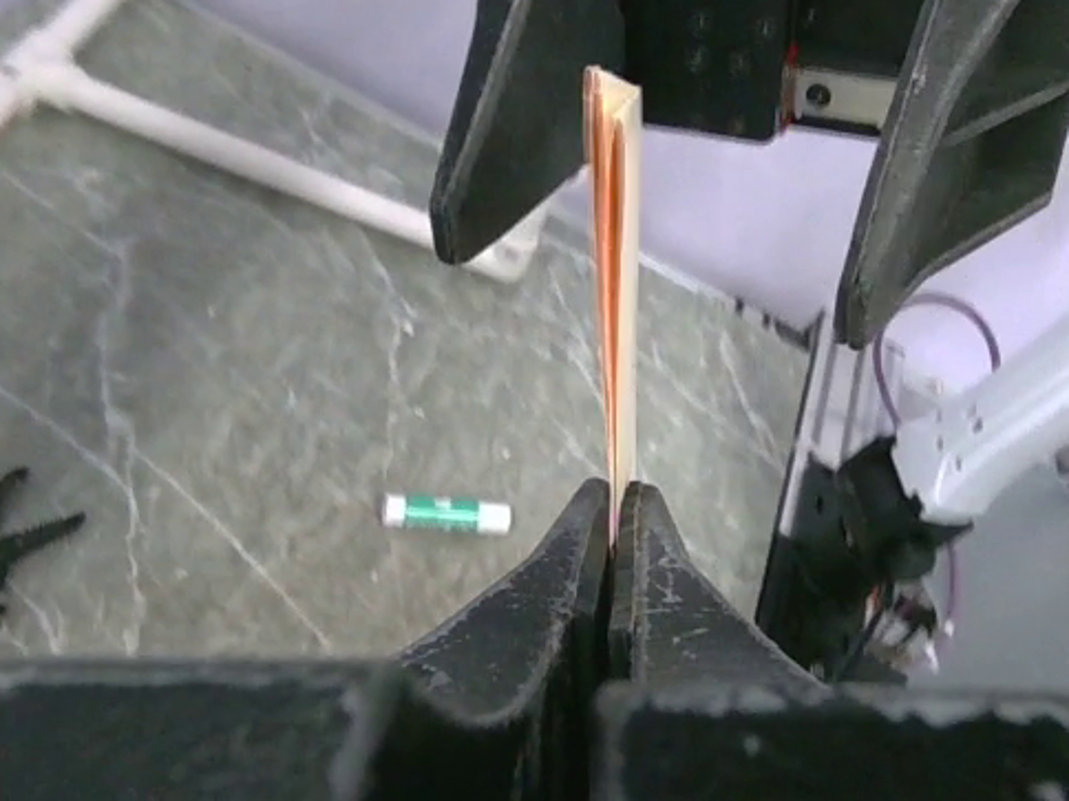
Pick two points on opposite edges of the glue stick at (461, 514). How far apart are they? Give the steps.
Physical size ~ 8.3 cm
Edge pixels: (382, 508), (510, 519)
Size in the image = sqrt((510 - 382)**2 + (519 - 508)**2) = 128 px
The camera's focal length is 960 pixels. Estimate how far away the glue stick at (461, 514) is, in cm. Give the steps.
Distance = focal length * physical size / size in the image = 960 * 8.3 / 128 = 62.3 cm
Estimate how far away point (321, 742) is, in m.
0.032
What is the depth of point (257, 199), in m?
0.719
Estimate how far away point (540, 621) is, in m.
0.090
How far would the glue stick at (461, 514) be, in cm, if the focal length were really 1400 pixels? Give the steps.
Distance = focal length * physical size / size in the image = 1400 * 8.3 / 128 = 90.8 cm
